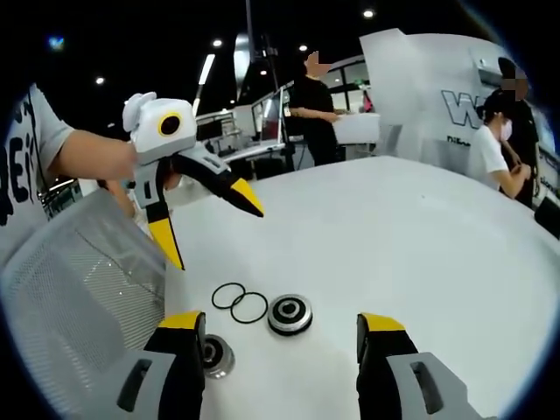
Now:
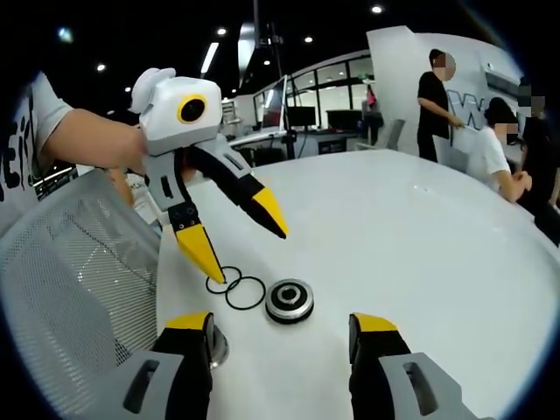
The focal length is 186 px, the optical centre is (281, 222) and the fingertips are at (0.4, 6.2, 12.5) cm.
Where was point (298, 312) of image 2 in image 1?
[298, 324]
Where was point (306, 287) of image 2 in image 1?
[305, 301]
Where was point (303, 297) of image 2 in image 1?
[302, 311]
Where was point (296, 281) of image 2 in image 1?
[295, 296]
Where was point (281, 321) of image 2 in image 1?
[282, 333]
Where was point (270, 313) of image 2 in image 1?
[272, 326]
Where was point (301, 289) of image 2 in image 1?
[300, 303]
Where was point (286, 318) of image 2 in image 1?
[287, 330]
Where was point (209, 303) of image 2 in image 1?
[215, 317]
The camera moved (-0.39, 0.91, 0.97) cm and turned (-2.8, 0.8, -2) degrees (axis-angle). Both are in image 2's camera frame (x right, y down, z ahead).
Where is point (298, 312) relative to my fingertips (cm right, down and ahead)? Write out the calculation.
Same point in image 1: (298, 324)
Lens distortion: too large to triangulate
Estimated depth ≈ 13.6 cm
Right of the camera ≈ 1.3 cm
Down from the camera ≈ 7.2 cm
From the fingertips = (right, down, depth) - fingertips = (1.3, 7.2, 13.6) - (0.4, 6.2, 12.5) = (0.9, 1.0, 1.1) cm
Between the fingers? maybe
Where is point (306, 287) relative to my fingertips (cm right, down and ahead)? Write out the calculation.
Same point in image 1: (305, 301)
Lens distortion: small
Corrected for the turn = (305, 301) rotated by (2.8, -0.8, 2) degrees = (299, 291)
Disparity in x = 299 - 306 = -7 px, too small to triangulate
Estimated depth ≈ 15.0 cm
Right of the camera ≈ 2.1 cm
Down from the camera ≈ 5.5 cm
From the fingertips = (right, down, depth) - fingertips = (2.1, 5.5, 15.0) - (0.4, 6.2, 12.5) = (1.7, -0.7, 2.5) cm
Between the fingers? no
